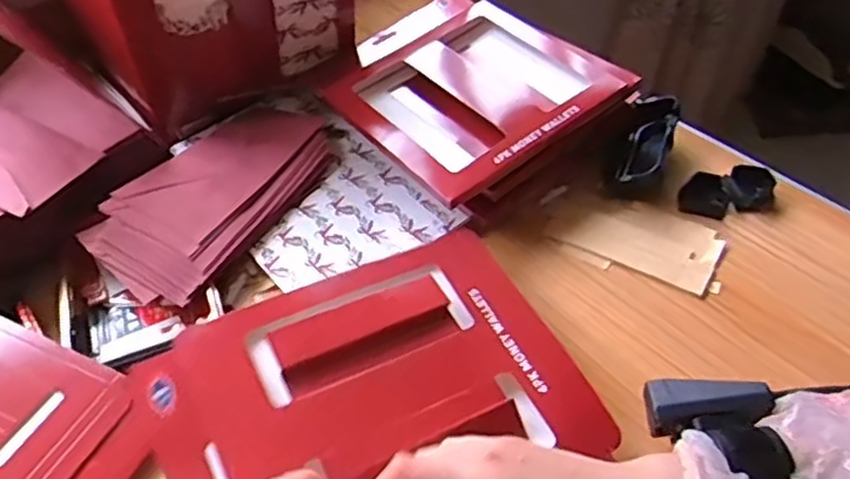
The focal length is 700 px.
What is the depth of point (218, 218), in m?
0.591
